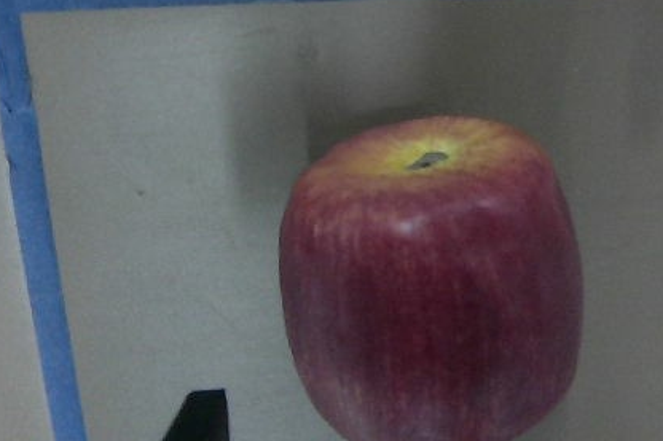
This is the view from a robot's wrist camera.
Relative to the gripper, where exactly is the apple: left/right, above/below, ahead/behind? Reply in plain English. Approximately 4 millimeters to the left, 31 millimeters up and 5 millimeters back.
